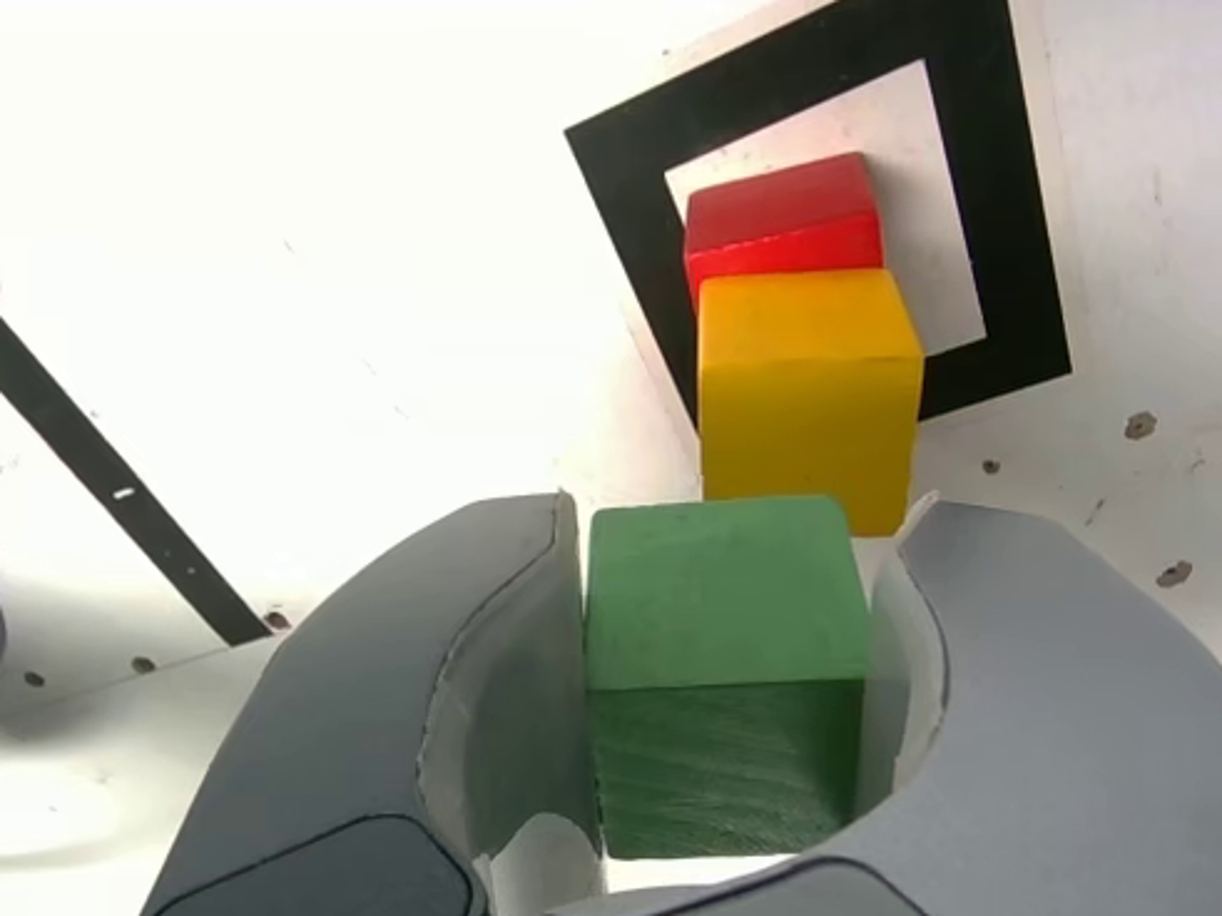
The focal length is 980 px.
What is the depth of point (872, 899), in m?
0.060
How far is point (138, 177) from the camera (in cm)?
24.7
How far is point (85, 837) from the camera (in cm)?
44.7
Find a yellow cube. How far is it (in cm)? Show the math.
Pixel: (810, 352)
Edges: (700, 401), (919, 401)
Apparent size = 919 - 700 = 219 px
Real size ≈ 3.9 cm
Depth = focal length · real size / apparent size = 980 · 3.9 / 219 = 17.5 cm
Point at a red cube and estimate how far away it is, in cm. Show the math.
Pixel: (797, 220)
Edges: (684, 247), (874, 208)
Apparent size = √((874 - 684)² + (247 - 208)²) = 194 px
Real size ≈ 3.9 cm
Depth = focal length · real size / apparent size = 980 · 3.9 / 194 = 19.7 cm
